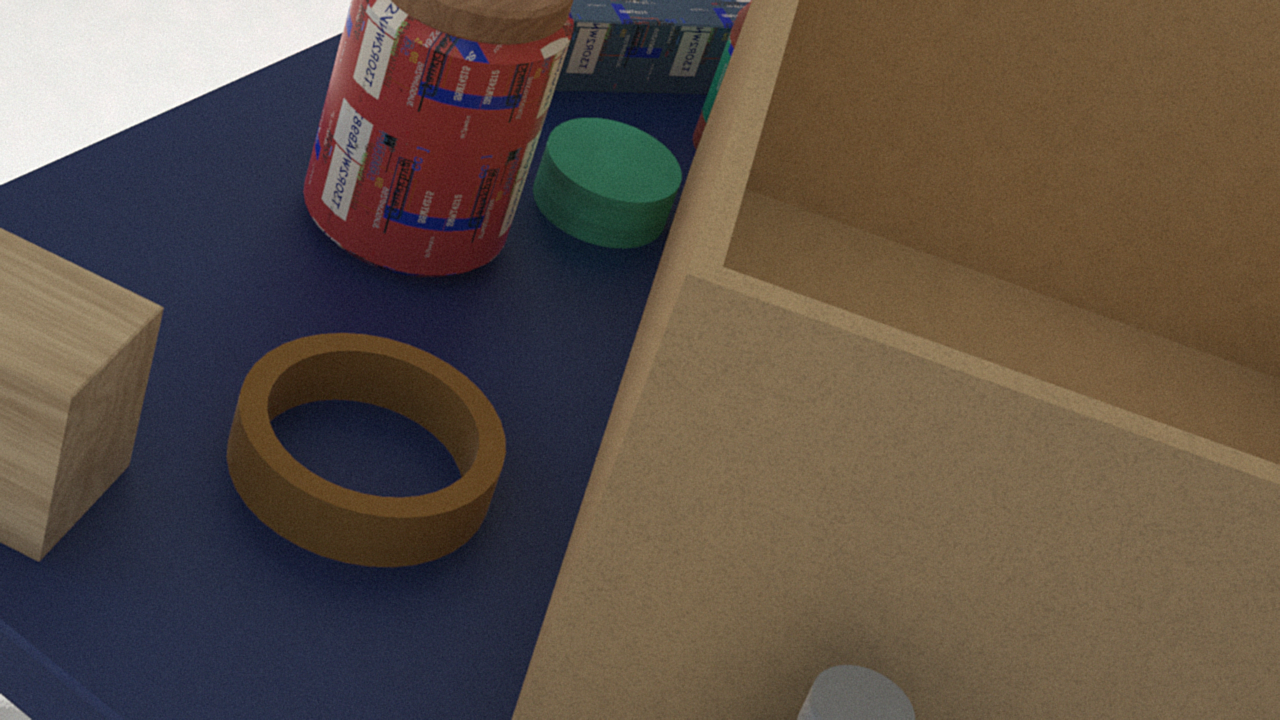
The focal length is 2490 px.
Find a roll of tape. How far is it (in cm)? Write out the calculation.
Pixel: (342, 510)
Edge pixels: (235, 412), (494, 488)
Apparent span = √((494 - 235)² + (488 - 412)²) = 270 px
Actual span ≈ 9.3 cm
Distance from the camera = focal length × actual span / apparent span = 2490 × 9.3 / 270 = 85.8 cm
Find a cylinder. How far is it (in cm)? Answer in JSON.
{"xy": [606, 182], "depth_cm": 103.1}
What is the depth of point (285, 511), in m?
0.847
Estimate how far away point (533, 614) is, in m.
0.859
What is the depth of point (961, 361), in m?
0.659
